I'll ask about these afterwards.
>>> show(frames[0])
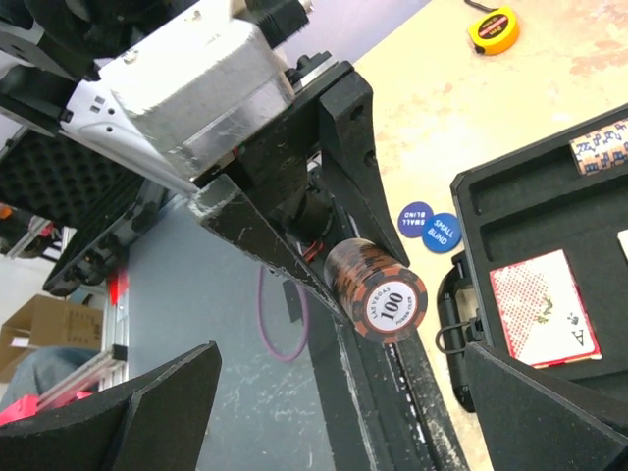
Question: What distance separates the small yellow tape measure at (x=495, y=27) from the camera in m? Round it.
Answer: 0.53 meters

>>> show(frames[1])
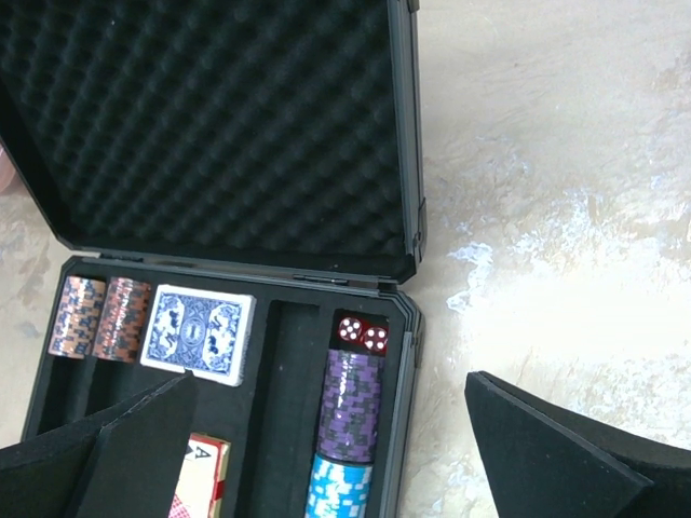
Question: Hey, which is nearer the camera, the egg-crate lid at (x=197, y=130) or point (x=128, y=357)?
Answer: The egg-crate lid at (x=197, y=130)

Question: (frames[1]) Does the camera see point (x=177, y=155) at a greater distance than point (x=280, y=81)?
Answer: Yes

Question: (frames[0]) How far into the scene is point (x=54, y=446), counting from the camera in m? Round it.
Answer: 0.06 meters

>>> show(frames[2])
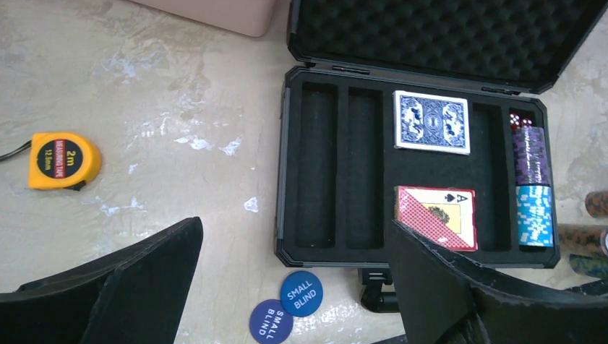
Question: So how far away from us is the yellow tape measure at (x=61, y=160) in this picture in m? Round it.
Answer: 0.31 meters

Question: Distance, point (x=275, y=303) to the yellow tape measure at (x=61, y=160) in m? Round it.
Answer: 0.26 meters

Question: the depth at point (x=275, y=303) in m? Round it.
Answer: 0.34 meters

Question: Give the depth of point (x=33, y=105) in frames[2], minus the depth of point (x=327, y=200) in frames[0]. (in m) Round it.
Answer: -0.27 meters

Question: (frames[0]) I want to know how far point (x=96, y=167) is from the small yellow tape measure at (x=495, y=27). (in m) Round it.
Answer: 0.87 meters

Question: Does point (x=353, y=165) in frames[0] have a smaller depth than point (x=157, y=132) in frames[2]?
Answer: Yes

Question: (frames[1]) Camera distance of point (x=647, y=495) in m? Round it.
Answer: 0.06 meters

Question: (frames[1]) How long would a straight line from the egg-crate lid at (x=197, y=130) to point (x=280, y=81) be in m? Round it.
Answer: 0.08 meters

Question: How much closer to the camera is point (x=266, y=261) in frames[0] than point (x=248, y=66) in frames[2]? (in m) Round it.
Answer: 0.17 meters

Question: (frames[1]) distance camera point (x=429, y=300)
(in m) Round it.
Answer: 0.37 meters

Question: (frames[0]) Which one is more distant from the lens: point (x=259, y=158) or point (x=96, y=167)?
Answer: Point (x=96, y=167)

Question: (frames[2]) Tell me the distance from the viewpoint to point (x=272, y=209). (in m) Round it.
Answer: 0.36 meters

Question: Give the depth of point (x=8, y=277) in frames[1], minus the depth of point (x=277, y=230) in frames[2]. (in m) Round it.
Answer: 0.22 meters

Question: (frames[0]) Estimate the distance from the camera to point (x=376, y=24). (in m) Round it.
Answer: 0.69 meters

